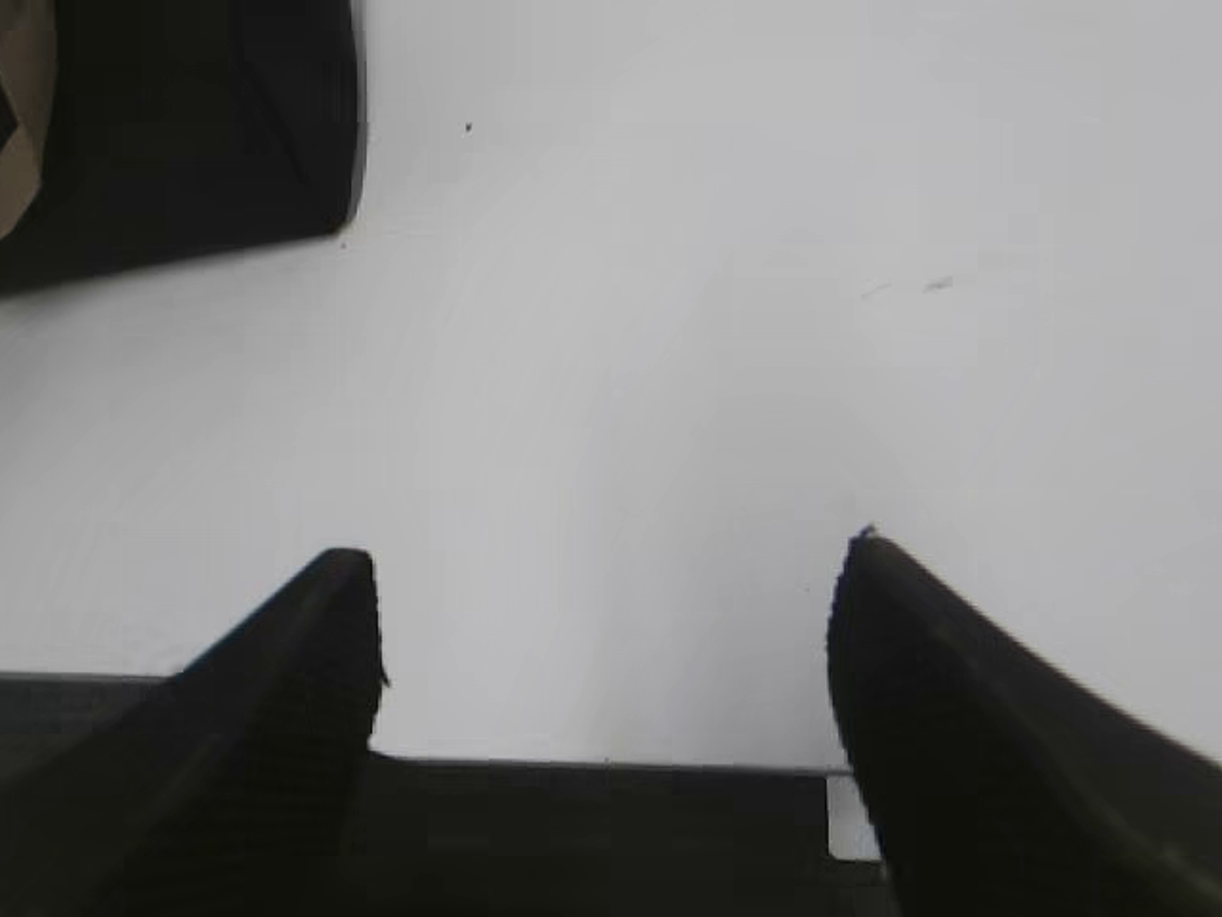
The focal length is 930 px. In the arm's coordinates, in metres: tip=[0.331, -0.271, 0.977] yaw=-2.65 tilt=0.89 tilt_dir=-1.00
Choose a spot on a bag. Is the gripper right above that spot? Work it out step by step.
Bag: pixel (182, 123)
Where the gripper would land: (655, 783)
Error right in the picture ≈ -0.160 m
Error up in the picture ≈ 0.218 m
Picture right, in the arm's axes = (cos(yaw), sin(yaw)) = (cos(-2.65), sin(-2.65)) = (-0.882, -0.472)
Picture up, in the arm's axes = (-sin(yaw), cos(yaw)) = (0.472, -0.882)
Move = error right · picture right + error up · picture up = -0.160 · (-0.882, -0.472) + 0.218 · (0.472, -0.882) = (0.244, -0.117) m
Target = tip + move = (0.331, -0.271) + (0.244, -0.117) = (0.575, -0.388) m
Length of the move = √(0.244² + (-0.117)²) = 0.271 m
Lined up (within 0.02 m)? 0.271 ≥ 0.02, so no
